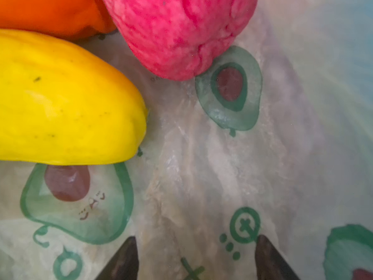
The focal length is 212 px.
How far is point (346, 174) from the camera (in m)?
0.115
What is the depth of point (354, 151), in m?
0.117
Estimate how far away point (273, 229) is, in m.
0.112
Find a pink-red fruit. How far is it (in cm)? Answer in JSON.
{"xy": [179, 9], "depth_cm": 7.5}
